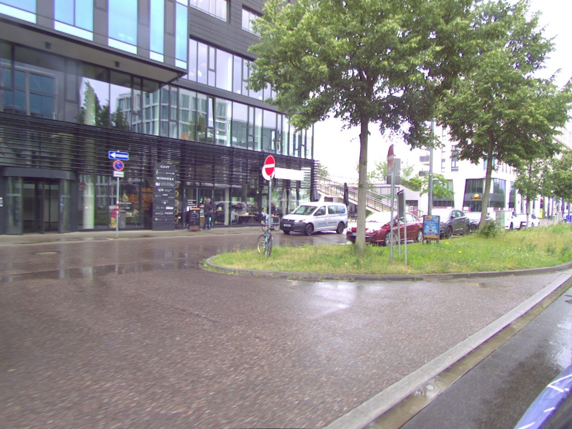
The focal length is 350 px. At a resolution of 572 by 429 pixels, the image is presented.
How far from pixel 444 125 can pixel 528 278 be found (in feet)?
38.2

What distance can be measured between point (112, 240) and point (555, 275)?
47.1ft

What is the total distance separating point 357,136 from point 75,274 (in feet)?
25.8

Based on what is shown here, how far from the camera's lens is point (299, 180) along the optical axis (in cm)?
2723

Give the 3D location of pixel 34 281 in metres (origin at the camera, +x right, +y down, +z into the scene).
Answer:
(-4.95, 1.28, 6.84)

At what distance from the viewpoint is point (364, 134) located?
32.4ft

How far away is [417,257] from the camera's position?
9.45 m

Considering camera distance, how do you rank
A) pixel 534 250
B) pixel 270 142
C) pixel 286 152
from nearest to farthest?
pixel 534 250 < pixel 286 152 < pixel 270 142

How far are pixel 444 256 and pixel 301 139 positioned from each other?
19020 mm

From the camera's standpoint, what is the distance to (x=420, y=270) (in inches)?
320

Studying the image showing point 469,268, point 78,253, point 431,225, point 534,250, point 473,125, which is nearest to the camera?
point 469,268

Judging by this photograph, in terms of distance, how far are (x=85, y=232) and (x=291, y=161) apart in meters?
14.3

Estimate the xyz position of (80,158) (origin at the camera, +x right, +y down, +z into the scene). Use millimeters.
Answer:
(-9834, -2597, 16609)

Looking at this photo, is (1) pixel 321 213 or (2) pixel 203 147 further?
(2) pixel 203 147

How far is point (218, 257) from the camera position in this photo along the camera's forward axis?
10150 mm

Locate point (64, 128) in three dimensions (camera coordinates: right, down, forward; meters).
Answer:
(-10.36, -3.88, 16.16)

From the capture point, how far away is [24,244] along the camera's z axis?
12.0 metres

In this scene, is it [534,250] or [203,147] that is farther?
[203,147]

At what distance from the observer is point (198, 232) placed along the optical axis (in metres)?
18.1

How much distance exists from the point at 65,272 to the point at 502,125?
17022mm

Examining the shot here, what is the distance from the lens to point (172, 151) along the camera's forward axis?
19.6 meters

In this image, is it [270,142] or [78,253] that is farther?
[270,142]

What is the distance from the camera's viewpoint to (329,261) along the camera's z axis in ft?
29.0
